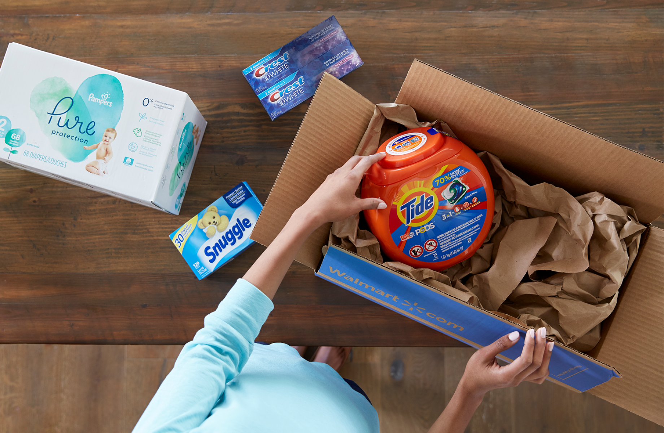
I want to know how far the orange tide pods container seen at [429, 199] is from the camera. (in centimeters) 73.8 cm
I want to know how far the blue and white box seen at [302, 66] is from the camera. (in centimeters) 90.1 cm
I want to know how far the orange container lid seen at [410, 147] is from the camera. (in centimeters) 74.1 cm
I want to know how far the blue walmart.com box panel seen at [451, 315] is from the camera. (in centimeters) 71.3 cm
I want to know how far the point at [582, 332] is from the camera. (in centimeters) 78.7 cm
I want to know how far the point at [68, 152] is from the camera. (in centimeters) 77.0 cm
